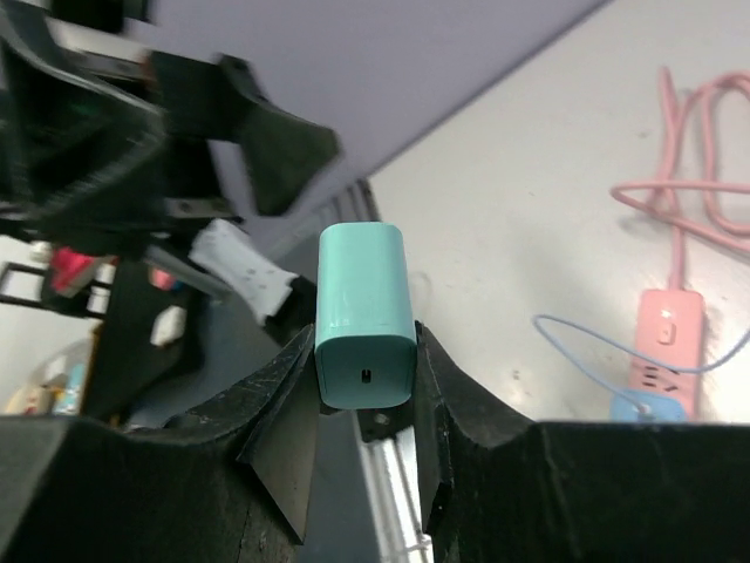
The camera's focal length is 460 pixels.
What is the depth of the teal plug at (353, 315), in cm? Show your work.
Actual span ~ 2.5 cm
Endpoints: (316, 315), (411, 315)
Span in the image = 411 - 316 = 95 px
Depth = focal length * actual span / span in the image = 460 * 2.5 / 95 = 12.1 cm
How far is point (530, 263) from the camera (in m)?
0.49
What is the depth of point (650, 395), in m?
0.31
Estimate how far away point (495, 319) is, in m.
0.48
